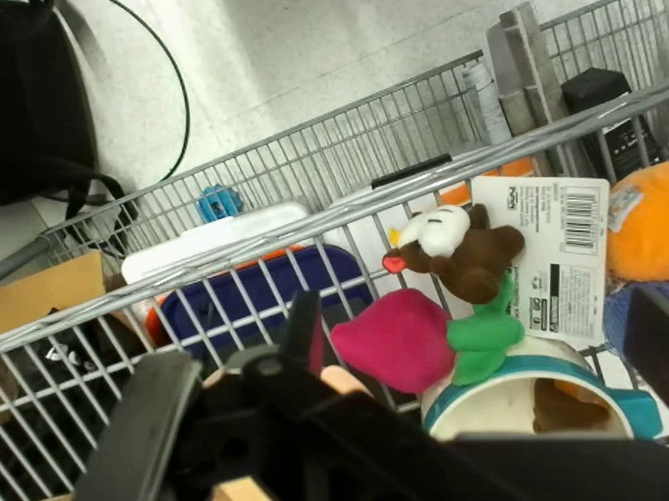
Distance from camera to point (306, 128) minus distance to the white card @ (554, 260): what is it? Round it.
around 28 in
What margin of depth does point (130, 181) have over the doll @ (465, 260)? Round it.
around 32 in
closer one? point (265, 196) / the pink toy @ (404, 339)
the pink toy @ (404, 339)
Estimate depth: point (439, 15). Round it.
around 38 in
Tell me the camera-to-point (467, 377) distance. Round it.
around 13 in
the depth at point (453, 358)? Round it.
around 14 in
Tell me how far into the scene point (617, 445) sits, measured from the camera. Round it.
around 4 in
